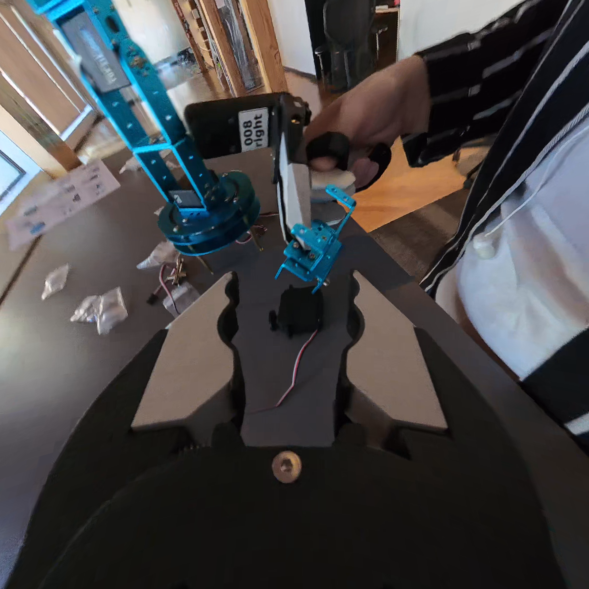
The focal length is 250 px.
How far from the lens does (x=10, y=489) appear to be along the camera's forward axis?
224 millimetres

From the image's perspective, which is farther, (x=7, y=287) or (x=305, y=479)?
(x=7, y=287)

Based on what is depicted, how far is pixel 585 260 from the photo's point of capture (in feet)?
0.445

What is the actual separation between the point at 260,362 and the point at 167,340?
15.3 cm

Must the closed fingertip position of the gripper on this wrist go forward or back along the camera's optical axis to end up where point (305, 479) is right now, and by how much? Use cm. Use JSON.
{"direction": "back", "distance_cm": 10.4}

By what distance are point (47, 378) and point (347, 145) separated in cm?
41.3

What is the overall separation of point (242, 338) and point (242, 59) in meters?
6.651

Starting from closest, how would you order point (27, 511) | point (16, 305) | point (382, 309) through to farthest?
point (382, 309) → point (27, 511) → point (16, 305)

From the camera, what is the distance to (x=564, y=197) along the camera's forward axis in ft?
0.478

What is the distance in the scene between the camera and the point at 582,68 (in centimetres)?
14.0

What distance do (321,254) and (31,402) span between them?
0.368 meters

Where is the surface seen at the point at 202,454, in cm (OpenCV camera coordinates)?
(-1.9, 3.4, 5.2)

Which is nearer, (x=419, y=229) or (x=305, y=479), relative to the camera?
(x=305, y=479)

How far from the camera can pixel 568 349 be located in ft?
0.451

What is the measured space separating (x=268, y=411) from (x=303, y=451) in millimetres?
164

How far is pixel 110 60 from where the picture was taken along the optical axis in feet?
0.602

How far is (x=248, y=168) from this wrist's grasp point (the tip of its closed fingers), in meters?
0.415

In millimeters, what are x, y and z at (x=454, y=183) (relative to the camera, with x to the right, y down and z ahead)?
(1173, -815, 1816)

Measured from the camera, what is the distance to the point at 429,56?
0.728 feet

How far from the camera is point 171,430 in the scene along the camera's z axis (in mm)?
61

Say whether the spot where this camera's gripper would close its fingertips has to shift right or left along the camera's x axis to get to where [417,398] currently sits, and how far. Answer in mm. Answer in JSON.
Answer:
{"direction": "right", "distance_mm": 34}

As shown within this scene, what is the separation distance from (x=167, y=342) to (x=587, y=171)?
22.6 centimetres

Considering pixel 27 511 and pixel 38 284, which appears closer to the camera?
pixel 27 511

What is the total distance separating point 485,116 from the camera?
0.253 metres

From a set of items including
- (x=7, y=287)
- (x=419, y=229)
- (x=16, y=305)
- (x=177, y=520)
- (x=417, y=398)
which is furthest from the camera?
(x=419, y=229)

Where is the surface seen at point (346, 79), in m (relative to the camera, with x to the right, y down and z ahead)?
(0.563, -2.341, 2.692)

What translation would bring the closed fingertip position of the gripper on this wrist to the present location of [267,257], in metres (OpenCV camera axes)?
(-0.035, -0.033, 0.164)
